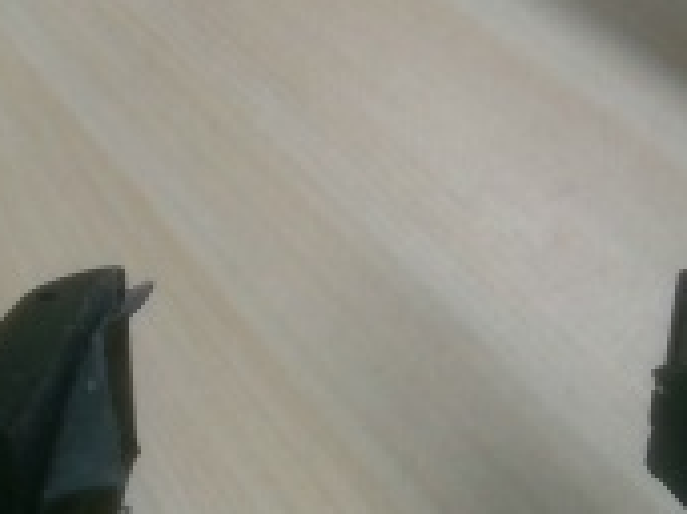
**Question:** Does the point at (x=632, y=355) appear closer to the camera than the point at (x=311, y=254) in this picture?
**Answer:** yes

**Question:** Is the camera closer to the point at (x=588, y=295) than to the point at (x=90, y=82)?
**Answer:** yes

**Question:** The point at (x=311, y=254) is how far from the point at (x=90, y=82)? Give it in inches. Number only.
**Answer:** 3.2

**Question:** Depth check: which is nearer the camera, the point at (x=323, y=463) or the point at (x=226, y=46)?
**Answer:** point at (x=323, y=463)

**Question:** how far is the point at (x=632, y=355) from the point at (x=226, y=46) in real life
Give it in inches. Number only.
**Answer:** 4.6

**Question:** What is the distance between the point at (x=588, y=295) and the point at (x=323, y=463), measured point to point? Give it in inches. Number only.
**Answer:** 2.2

